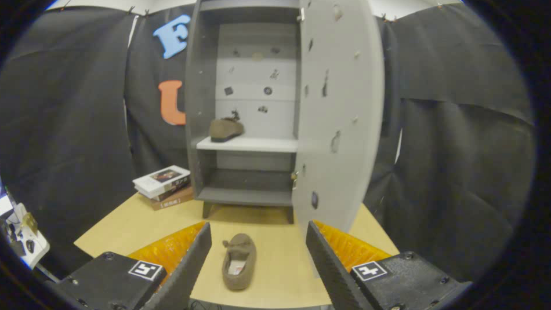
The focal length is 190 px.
Q: Straight-line distance, the grey shoe cabinet located at (x=205, y=115) to the point at (x=112, y=186)?
A) 88 centimeters B) 358 centimeters C) 43 centimeters D) 177 centimeters
A: A
Q: Is the grey shoe cabinet located at (x=205, y=115) set back farther from the camera than the wooden table located at (x=281, y=283)?
A) No B) Yes
A: B
Q: Tell me how far into the scene the point at (x=379, y=255) sits, measured from the camera.
A) 9 centimeters B) 15 centimeters
A: A
Q: What's the distance to the point at (x=232, y=168) from the camera position?
A) 192 centimeters B) 407 centimeters C) 90 centimeters
A: C
Q: Pick the nearer of the point at (x=368, y=207) and the point at (x=177, y=195).
A) the point at (x=177, y=195) B) the point at (x=368, y=207)
A: A
Q: Would you say the point at (x=167, y=208) lies more than 40 centimeters from where the camera is?
A) Yes B) No
A: A
Q: Checking: how far is the point at (x=112, y=186) from my camera right now?
A) 86 centimeters B) 61 centimeters
A: A
Q: Estimate the true distance between the point at (x=167, y=208) and the wooden table located at (x=281, y=283).
A) 7 centimeters B) 60 centimeters C) 14 centimeters D) 29 centimeters
A: B
